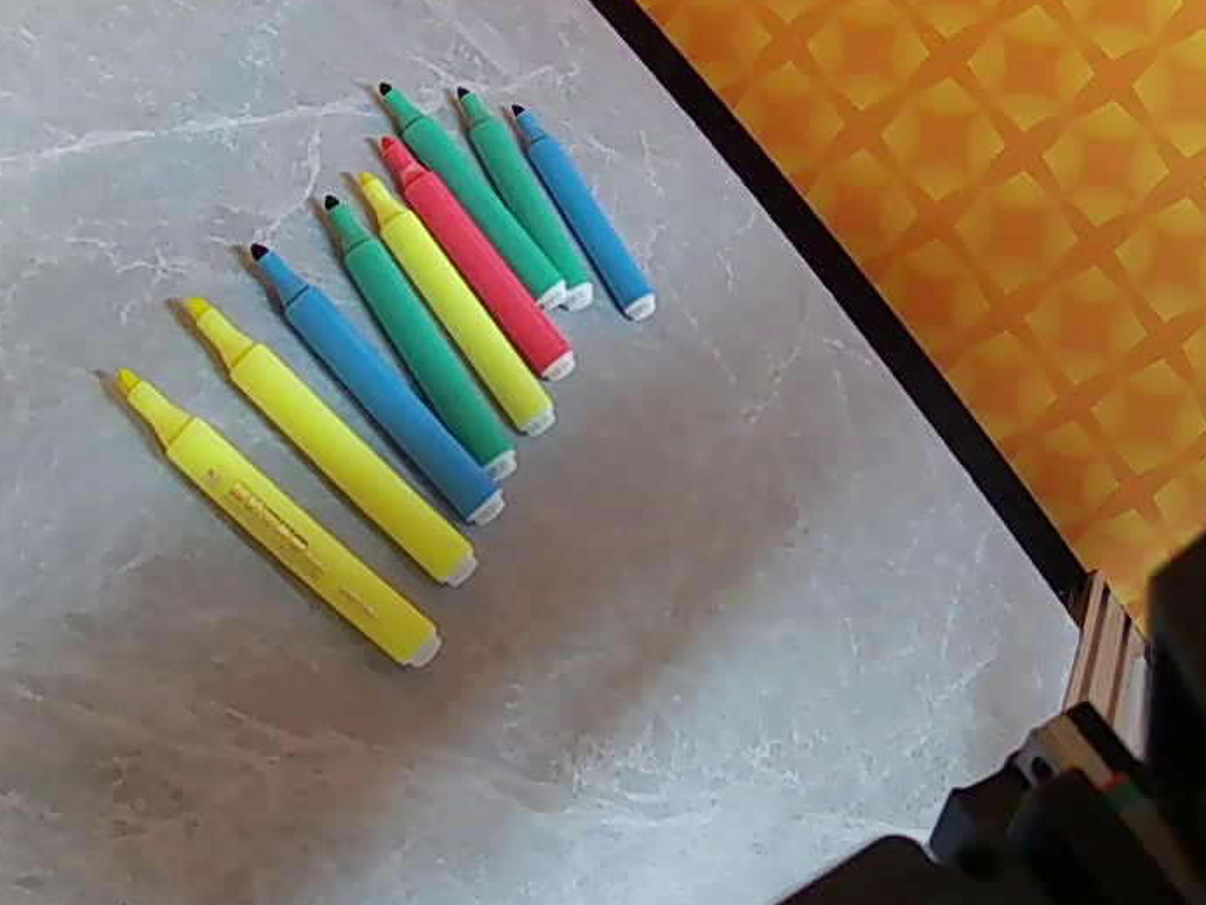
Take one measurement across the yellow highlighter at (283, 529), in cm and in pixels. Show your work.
Actual span: about 12.3 cm
Edges: (115, 380), (429, 658)
Apparent span = sqrt((429 - 115)^2 + (658 - 380)^2) = 419 px
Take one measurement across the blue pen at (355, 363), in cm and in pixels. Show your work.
Actual span: about 12.2 cm
Edges: (252, 247), (493, 517)
Apparent span = sqrt((493 - 252)^2 + (517 - 247)^2) = 362 px
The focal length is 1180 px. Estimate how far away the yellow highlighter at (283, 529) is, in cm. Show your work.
Depth = focal length * actual span / apparent span = 1180 * 12.3 / 419 = 34.6 cm
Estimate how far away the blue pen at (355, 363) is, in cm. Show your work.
Depth = focal length * actual span / apparent span = 1180 * 12.2 / 362 = 39.8 cm
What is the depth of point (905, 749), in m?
0.49
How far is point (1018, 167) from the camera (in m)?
0.70
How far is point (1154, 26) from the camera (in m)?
0.62
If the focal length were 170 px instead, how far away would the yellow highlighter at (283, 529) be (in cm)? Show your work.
Depth = focal length * actual span / apparent span = 170 * 12.3 / 419 = 5.0 cm
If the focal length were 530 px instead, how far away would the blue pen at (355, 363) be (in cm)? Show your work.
Depth = focal length * actual span / apparent span = 530 * 12.2 / 362 = 17.9 cm
